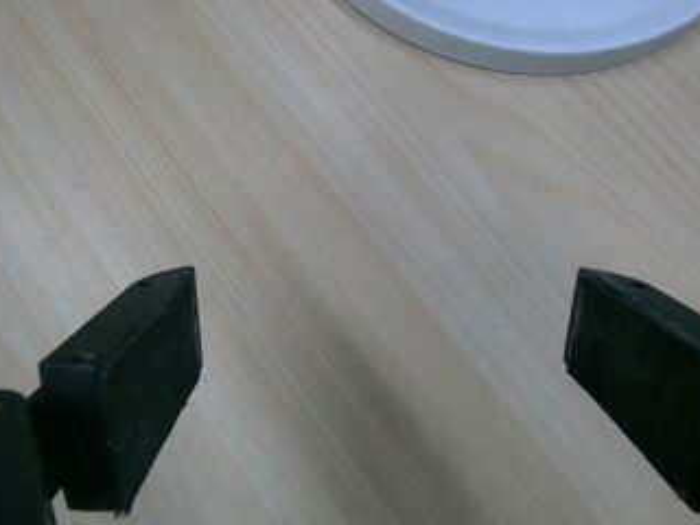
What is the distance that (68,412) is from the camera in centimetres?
6.3

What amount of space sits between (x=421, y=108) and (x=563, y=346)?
0.101 m

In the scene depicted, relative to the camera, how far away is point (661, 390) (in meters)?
0.075

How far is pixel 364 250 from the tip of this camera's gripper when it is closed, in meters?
0.056

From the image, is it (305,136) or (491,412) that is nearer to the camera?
(491,412)

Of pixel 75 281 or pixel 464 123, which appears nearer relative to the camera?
pixel 75 281

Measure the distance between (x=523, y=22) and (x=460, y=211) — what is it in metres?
0.078

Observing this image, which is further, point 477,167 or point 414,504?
point 477,167

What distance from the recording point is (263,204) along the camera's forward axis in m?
0.170

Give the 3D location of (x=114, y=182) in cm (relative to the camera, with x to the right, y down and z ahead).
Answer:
(-8.5, -2.9, 17.0)

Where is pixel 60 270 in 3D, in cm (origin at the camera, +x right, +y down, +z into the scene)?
(-9.9, 0.3, 16.1)

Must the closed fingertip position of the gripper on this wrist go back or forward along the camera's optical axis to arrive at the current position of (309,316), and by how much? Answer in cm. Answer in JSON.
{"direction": "forward", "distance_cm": 4.9}

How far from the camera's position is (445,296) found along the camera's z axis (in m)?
0.165

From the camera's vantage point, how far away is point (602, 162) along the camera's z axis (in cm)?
18.1

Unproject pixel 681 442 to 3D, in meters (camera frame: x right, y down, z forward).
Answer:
(0.050, 0.027, 0.071)

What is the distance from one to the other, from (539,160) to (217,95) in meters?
0.125

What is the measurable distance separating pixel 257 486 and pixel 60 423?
0.317ft

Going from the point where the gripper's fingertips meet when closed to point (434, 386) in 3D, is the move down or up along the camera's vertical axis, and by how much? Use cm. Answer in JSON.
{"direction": "down", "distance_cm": 3.4}

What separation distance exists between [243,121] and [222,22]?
0.150 feet

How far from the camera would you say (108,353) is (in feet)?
0.215

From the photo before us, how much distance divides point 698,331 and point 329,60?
0.519 feet

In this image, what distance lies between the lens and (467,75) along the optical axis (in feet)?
0.616

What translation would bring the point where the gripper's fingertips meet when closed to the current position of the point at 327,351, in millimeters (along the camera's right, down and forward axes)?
(-15, 23, 46)

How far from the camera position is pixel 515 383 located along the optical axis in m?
0.159

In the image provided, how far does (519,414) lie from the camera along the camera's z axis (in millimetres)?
156
